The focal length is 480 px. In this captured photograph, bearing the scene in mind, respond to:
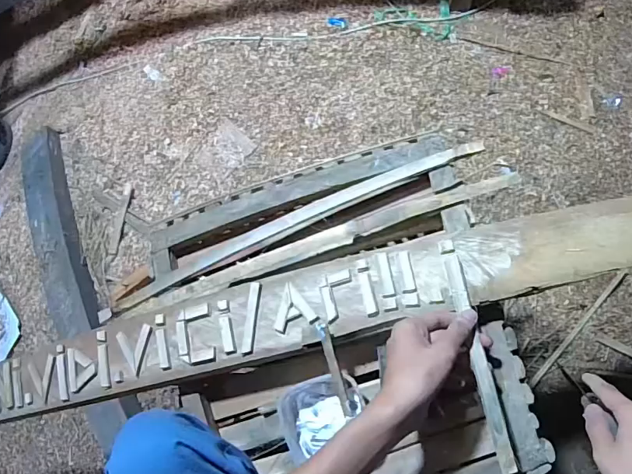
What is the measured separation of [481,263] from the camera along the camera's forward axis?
48.1cm

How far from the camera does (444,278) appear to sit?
47.8cm

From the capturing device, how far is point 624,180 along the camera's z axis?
92.1cm

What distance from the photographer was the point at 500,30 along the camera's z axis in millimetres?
1086

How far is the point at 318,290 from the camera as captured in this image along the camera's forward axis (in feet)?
1.672

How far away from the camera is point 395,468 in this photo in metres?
0.485

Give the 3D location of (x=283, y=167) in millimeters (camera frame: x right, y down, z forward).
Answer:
(-76, -152, 1057)

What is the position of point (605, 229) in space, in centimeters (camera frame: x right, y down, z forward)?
(31.1, -1.5, 45.4)

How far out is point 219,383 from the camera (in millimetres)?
565

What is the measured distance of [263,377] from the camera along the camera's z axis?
0.553m

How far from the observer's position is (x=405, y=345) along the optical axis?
16.51 inches

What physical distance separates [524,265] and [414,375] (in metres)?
0.182

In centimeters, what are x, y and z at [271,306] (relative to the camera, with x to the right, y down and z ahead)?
(-5.0, 7.3, 51.7)
